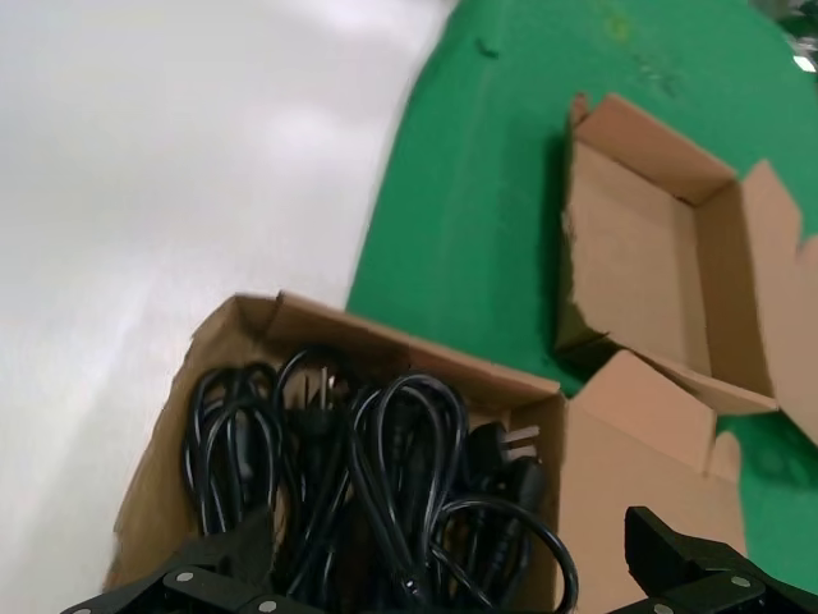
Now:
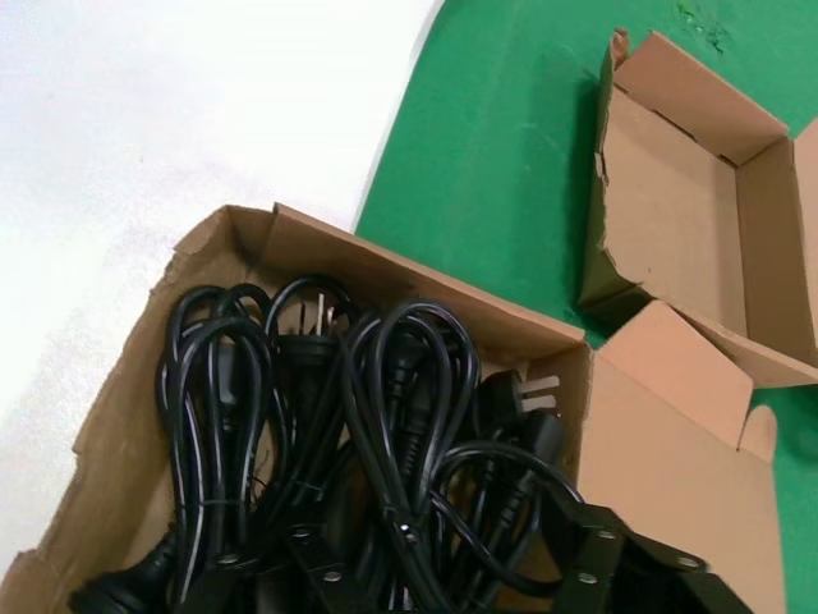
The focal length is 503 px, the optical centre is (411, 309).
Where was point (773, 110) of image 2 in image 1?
[725, 149]
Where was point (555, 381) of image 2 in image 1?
[535, 430]
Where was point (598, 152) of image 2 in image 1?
[565, 211]
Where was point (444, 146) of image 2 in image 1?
[425, 211]
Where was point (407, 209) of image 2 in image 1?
[394, 274]
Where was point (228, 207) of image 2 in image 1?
[236, 297]
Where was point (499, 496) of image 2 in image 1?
[490, 541]
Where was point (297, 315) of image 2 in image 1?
[301, 384]
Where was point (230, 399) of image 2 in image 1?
[248, 471]
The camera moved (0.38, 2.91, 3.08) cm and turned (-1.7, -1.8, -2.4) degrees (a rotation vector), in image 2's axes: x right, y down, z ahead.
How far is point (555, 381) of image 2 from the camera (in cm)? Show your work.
Same point in image 1: (535, 430)
Lens distortion: small
Without the rotation = (535, 430) rotated by (1.7, 1.8, 2.4) degrees = (546, 421)
Parallax in y = 421 - 381 = 40 px
Pixels from centre = 421 - 309 = 112 px
Depth = (focal length * move down - pixels from centre * move ahead) / parallax = (503 * 2.91 - 112 * 3.08) / 40 = (1463.73 - 344.96) / 40 = 1118.77 / 40 = 28.0 cm
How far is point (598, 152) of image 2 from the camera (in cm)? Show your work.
Same point in image 1: (565, 211)
Lens distortion: small
Without the rotation = (565, 211) rotated by (1.7, 1.8, 2.4) degrees = (588, 201)
Parallax in y = 201 - 152 = 49 px
Pixels from centre = 201 - 309 = -108 px
Depth = (focal length * move down - pixels from centre * move ahead) / parallax = (503 * 2.91 - (-108) * 3.08) / 49 = (1463.73 - (-332.64)) / 49 = 1796.37 / 49 = 36.7 cm
